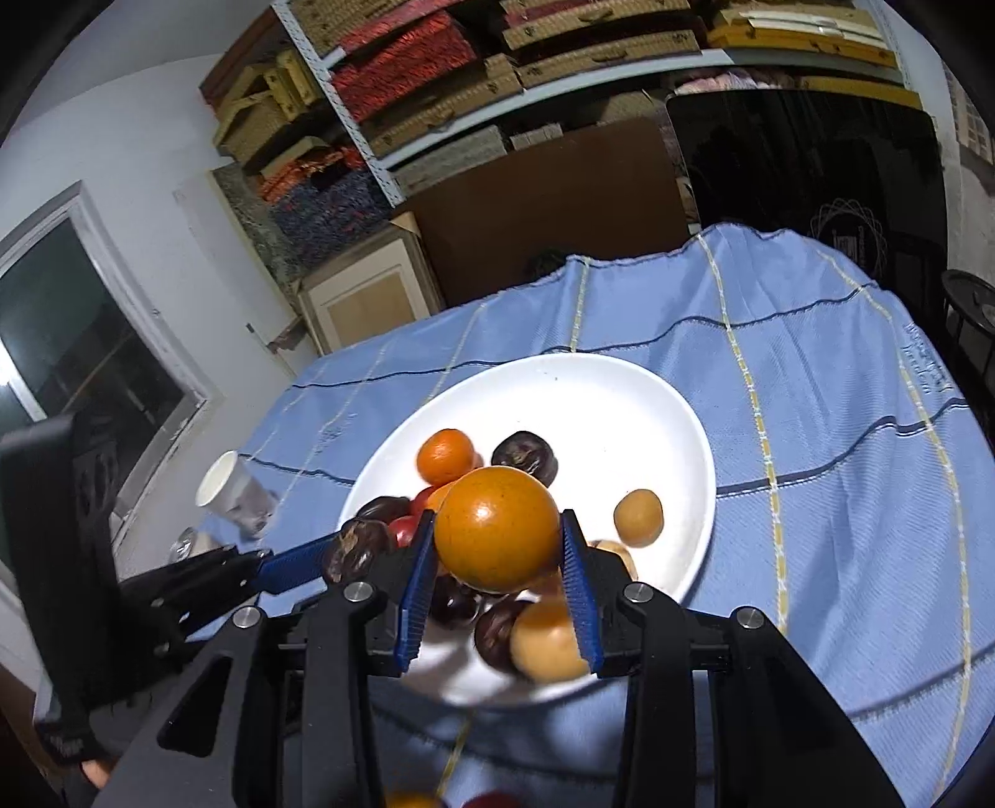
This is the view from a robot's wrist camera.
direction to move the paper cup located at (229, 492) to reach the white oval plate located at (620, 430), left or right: right
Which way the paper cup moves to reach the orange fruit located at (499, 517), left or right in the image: right.
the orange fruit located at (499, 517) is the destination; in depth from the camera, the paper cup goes closer
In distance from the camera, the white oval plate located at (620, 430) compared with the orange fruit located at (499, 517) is farther.
